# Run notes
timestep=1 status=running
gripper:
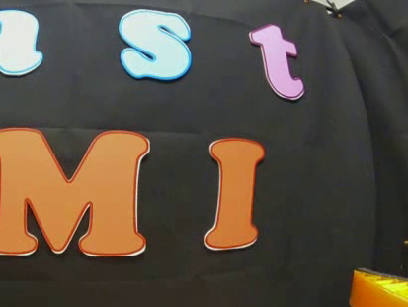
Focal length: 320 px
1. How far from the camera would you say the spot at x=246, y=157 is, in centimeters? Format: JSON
{"result_cm": 86.2}
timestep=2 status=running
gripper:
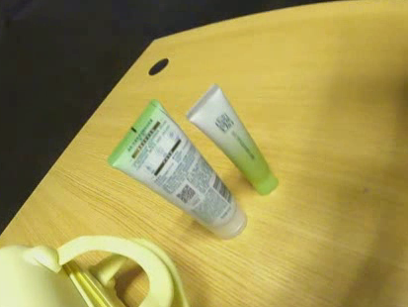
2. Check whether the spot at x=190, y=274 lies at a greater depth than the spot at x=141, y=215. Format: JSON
{"result": false}
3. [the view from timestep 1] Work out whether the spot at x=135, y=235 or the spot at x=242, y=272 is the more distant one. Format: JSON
{"result": "spot at x=242, y=272"}
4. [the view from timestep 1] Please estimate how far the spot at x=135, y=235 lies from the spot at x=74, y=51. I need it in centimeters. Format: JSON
{"result_cm": 53.7}
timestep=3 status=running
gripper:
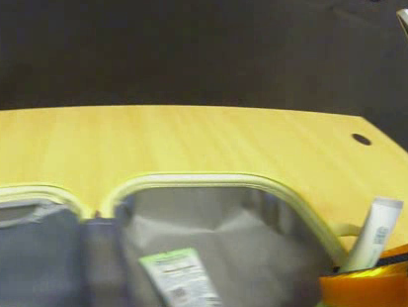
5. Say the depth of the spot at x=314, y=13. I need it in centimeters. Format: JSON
{"result_cm": 61.3}
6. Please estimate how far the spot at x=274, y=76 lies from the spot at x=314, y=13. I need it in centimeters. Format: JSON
{"result_cm": 20.3}
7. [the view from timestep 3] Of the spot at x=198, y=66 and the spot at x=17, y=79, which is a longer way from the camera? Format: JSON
{"result": "spot at x=198, y=66"}
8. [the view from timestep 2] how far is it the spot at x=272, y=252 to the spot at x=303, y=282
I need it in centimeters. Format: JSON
{"result_cm": 5.0}
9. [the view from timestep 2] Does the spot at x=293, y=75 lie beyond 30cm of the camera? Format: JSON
{"result": true}
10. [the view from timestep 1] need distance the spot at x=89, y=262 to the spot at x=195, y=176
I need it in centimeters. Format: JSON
{"result_cm": 35.6}
